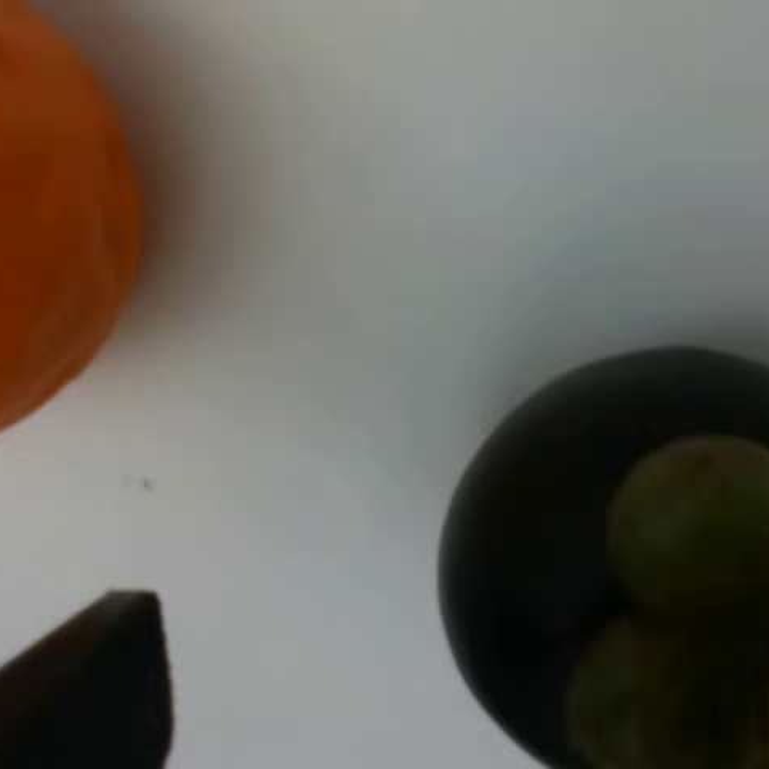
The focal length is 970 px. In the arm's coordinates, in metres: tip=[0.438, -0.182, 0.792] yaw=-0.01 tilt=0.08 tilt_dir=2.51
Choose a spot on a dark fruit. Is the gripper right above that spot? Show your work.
Dark fruit: at (681, 563)
Spot straight below the gripper: (527, 595)
Error right in the image ~ 0.018 m
Error up in the image ~ 0.011 m
Image right, in the arm's axes = (cos(yaw), sin(yaw)) = (cos(-0.01), sin(-0.01)) = (1.000, -0.010)
Image up, in the arm's axes = (-sin(yaw), cos(yaw)) = (0.010, 1.000)
Move = error right * image right + error up * image up = 0.018 * (1.000, -0.010) + 0.011 * (0.010, 1.000) = (0.018, 0.011) m
Goal = tip + move = (0.438, -0.182) + (0.018, 0.011) = (0.456, -0.171) m
Distance to move = sqrt(0.018**2 + 0.011**2) = 0.021 m
Lined up (within 0.02 m)? 0.021 >= 0.02, so no
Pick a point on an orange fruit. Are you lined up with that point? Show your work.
Orange fruit: at (47, 242)
Spot straight below the gripper: (527, 595)
Error right in the image ~ -0.058 m
Error up in the image ~ 0.044 m
Image right, in the arm's axes = (cos(yaw), sin(yaw)) = (cos(-0.01), sin(-0.01)) = (1.000, -0.010)
Image up, in the arm's axes = (-sin(yaw), cos(yaw)) = (0.010, 1.000)
Move = error right * image right + error up * image up = -0.058 * (1.000, -0.010) + 0.044 * (0.010, 1.000) = (-0.058, 0.045) m
Goal = tip + move = (0.438, -0.182) + (-0.058, 0.045) = (0.380, -0.137) m
Distance to move = sqrt((-0.058)**2 + 0.045**2) = 0.073 m
Lined up (within 0.02 m)? 0.073 >= 0.02, so no
